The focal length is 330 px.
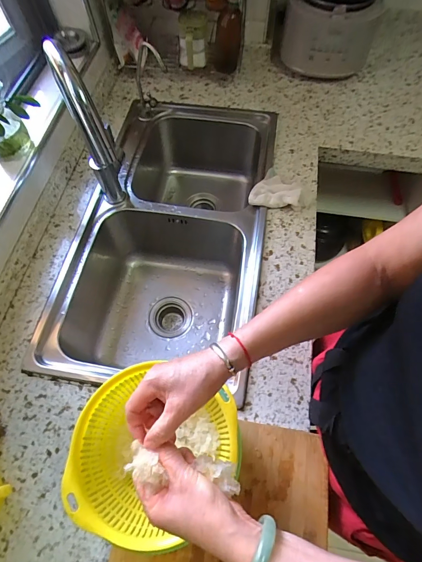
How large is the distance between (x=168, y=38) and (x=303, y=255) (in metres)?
0.756

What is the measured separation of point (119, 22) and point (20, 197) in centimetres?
53.4

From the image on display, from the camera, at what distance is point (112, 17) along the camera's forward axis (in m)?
0.806

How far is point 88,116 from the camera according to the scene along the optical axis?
16.96 inches

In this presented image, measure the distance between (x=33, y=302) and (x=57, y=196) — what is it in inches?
9.99

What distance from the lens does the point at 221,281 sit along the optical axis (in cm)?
87.7

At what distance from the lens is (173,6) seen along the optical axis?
0.809m

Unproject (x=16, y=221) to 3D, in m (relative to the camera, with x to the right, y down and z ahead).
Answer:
(-0.382, -0.117, 0.639)

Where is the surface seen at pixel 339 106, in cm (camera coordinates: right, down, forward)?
(35.1, -47.5, 88.9)

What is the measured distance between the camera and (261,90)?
3.000 feet

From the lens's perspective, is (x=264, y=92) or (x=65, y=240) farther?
(x=264, y=92)

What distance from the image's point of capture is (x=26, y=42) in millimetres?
776

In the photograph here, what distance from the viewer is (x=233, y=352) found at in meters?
0.352

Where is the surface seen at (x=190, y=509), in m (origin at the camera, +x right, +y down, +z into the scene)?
(-0.019, 0.213, 0.304)

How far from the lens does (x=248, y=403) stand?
1.807 ft

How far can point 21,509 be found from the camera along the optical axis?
0.489m

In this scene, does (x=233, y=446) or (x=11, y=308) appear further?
(x=11, y=308)

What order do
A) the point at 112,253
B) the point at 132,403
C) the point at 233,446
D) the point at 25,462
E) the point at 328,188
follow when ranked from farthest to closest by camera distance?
the point at 328,188
the point at 112,253
the point at 25,462
the point at 233,446
the point at 132,403

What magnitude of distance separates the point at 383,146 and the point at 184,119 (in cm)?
52.0

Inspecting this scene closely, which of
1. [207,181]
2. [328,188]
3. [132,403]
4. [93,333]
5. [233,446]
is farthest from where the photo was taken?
[328,188]

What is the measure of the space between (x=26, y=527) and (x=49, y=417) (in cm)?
15.0

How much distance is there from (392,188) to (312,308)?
3.234 feet
